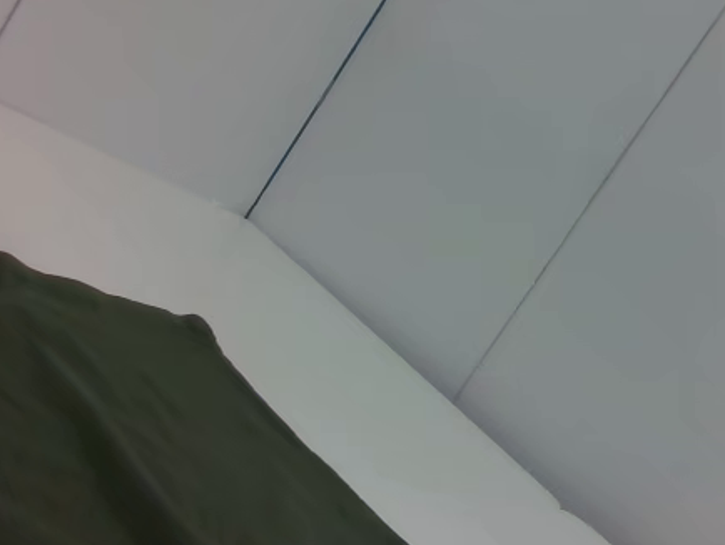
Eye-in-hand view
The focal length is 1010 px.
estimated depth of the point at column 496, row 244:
1114 millimetres.
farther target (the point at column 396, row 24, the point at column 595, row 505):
The point at column 396, row 24.
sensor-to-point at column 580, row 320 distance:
1036 millimetres.
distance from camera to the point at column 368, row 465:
708 millimetres.
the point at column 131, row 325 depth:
663 millimetres.
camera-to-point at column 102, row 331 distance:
626 millimetres.
